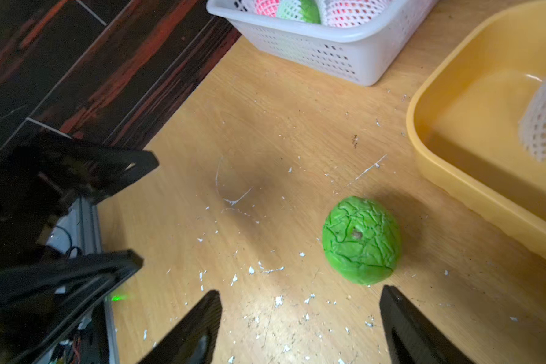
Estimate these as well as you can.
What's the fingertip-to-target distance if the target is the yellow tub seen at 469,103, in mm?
253 mm.
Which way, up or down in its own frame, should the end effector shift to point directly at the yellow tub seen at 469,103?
Up.
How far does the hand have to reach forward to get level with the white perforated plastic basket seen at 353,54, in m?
0.194 m.
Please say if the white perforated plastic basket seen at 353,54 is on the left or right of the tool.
Right.
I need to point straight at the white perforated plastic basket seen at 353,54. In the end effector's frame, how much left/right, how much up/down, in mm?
Right 59 mm / up 104 mm.
